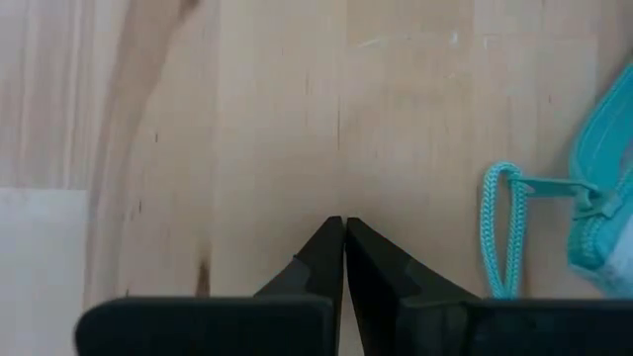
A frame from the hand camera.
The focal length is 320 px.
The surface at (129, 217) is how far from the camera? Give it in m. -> Estimated at 0.110 m.
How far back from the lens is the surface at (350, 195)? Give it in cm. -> Approximately 11.1 cm.
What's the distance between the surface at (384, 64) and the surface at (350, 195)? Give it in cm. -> My estimate is 4.7 cm.
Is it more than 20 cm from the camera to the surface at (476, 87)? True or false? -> false
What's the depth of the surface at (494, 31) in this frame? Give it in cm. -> Looks like 11.1 cm.
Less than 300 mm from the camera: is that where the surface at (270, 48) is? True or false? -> true
